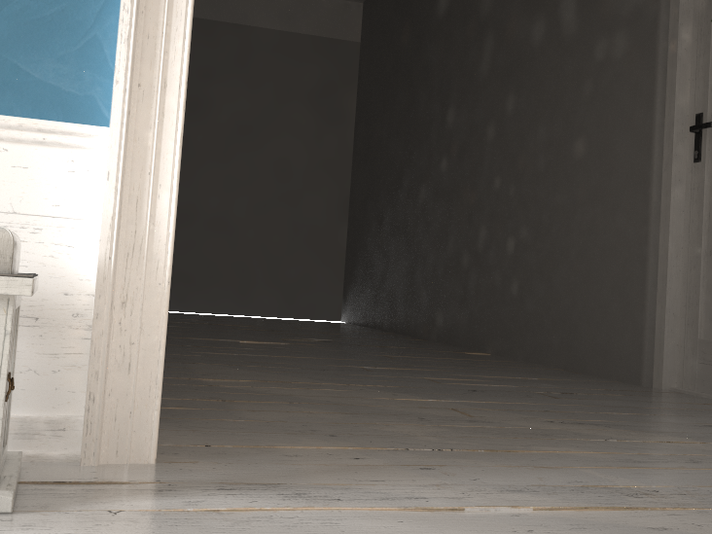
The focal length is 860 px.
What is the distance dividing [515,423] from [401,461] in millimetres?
725

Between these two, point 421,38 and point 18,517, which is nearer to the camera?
point 18,517

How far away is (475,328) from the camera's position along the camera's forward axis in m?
5.31

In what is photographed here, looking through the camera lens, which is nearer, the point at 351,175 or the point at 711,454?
the point at 711,454

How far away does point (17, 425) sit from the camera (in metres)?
1.48

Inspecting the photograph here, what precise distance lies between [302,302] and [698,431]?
553 cm

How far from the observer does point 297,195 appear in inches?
308

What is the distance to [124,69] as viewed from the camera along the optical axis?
1499 millimetres

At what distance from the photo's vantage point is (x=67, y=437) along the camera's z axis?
4.96 feet

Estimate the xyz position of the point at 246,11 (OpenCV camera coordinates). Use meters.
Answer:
(-0.99, -2.32, 7.68)

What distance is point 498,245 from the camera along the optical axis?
16.7 feet

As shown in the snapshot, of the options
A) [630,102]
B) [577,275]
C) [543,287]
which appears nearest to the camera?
[630,102]

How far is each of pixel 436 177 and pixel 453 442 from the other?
4178 mm

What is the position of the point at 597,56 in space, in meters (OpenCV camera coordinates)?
(1.18, -1.03, 4.23)

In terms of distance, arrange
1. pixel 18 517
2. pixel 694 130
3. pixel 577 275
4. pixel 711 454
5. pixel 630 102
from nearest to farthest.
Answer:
pixel 18 517
pixel 711 454
pixel 694 130
pixel 630 102
pixel 577 275

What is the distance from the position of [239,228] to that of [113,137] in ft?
20.4

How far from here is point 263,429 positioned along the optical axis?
1989 mm

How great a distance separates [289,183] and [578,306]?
159 inches

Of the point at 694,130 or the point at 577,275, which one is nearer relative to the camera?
the point at 694,130

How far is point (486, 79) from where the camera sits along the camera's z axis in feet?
17.7

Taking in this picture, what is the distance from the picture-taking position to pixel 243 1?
768 cm

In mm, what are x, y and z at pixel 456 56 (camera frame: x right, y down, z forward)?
(687, -1436, 5849)

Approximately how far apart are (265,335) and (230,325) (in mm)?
846
